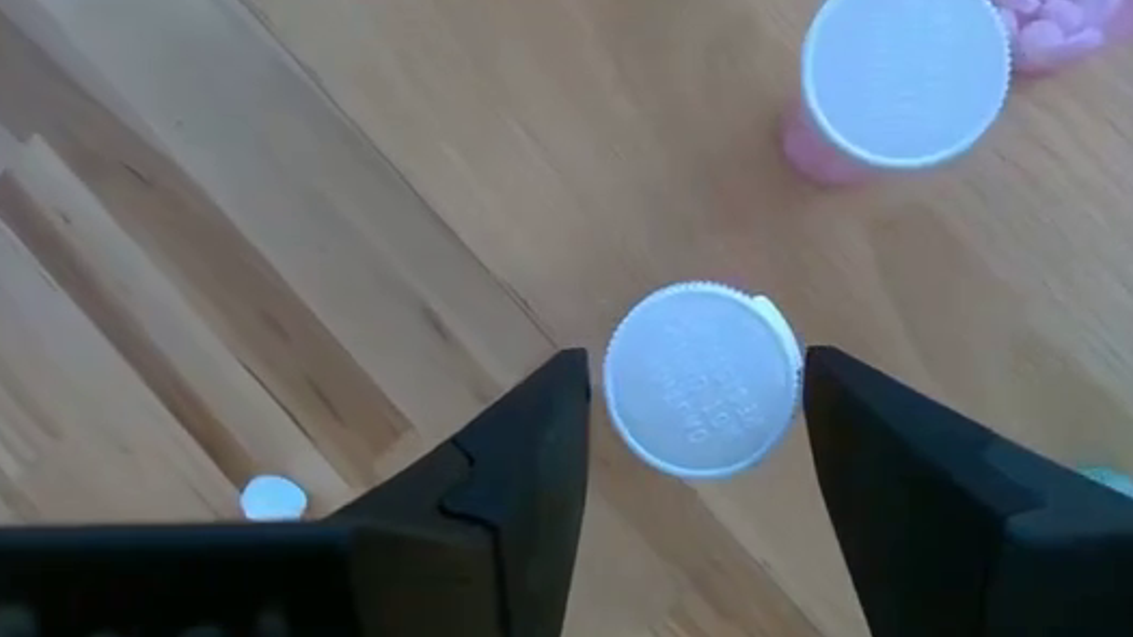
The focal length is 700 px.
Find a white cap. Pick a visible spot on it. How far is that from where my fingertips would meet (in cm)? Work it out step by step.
Where the fingertips would meet: at (710, 375), depth ≈ 10.9 cm
White cap: at (702, 361), depth ≈ 9.2 cm
Ahead = object depth − fingertip depth = 9.2 − 10.9 = -1.7 cm
Right of the fingertips ≈ -0.3 cm
Down from the fingertips ≈ -0.5 cm
Total distance = √(ahead² + right² + down²) = √((-1.7)² + (-0.3)² + (-0.5)²) = 1.8 cm
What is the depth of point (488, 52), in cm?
15.7
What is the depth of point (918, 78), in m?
0.088
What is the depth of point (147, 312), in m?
0.328
